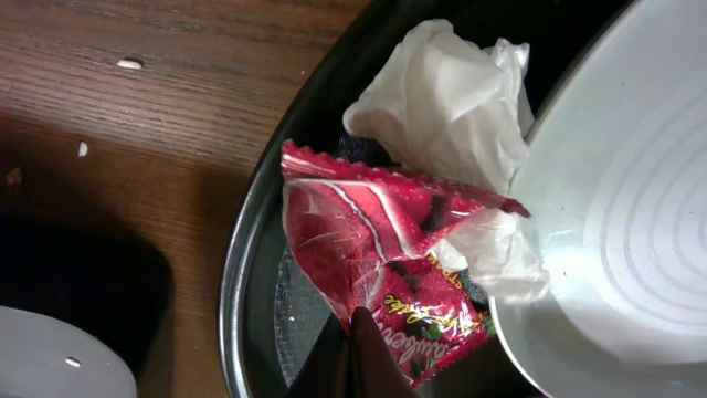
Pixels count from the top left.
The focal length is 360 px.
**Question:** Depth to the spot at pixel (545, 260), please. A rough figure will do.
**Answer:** 12cm

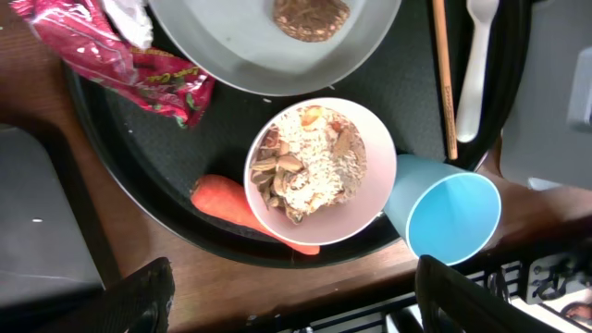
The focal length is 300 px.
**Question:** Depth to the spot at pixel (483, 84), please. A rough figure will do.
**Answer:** 27cm

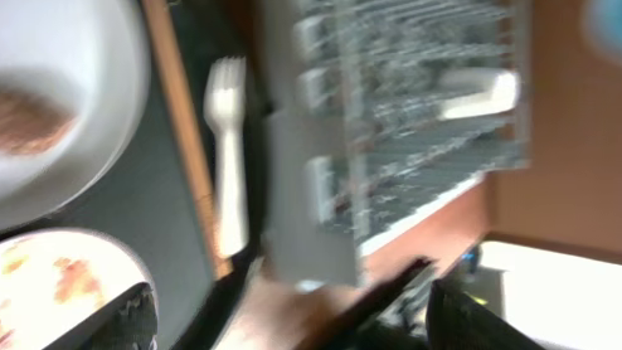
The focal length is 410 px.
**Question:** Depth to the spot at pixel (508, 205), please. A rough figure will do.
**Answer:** 83cm

